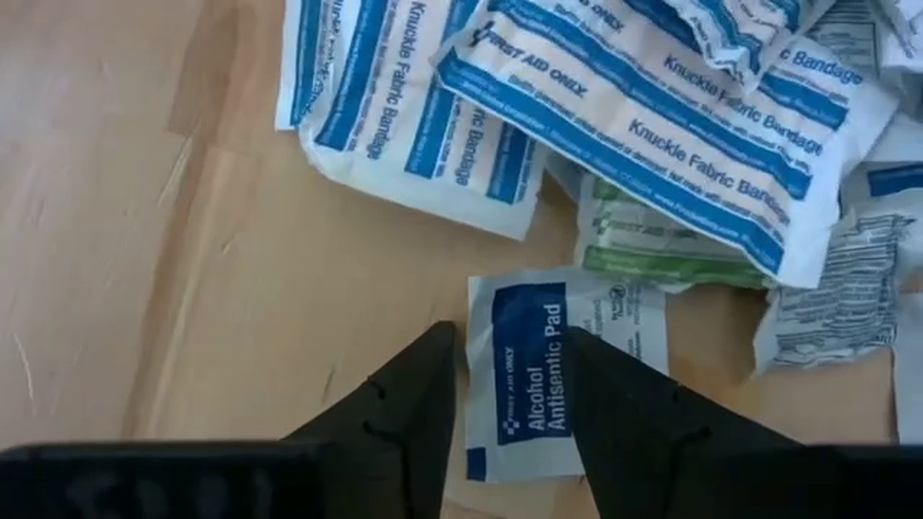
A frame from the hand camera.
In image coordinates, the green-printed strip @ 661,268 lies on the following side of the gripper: right.
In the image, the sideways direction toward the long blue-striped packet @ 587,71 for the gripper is right.
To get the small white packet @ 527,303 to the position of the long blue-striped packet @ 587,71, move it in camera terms 0.010m right, 0.047m up and 0.016m back.
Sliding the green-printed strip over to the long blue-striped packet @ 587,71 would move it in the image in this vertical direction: up.
